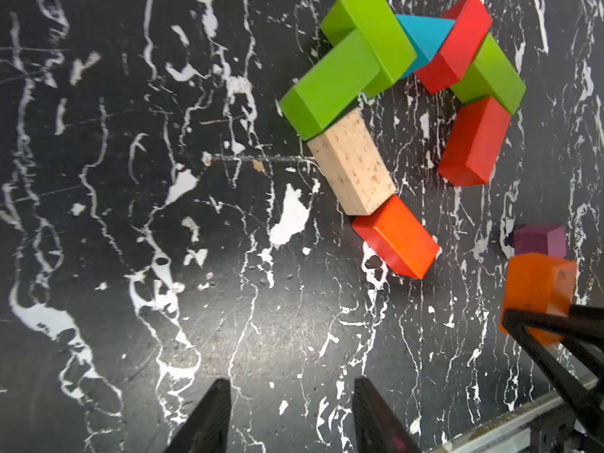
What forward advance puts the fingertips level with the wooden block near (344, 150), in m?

0.116 metres

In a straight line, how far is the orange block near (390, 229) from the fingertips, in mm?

129 millimetres

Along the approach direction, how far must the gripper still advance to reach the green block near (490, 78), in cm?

18.1 centimetres

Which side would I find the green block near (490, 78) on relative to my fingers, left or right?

right

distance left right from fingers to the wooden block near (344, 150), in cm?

3.2 centimetres to the right

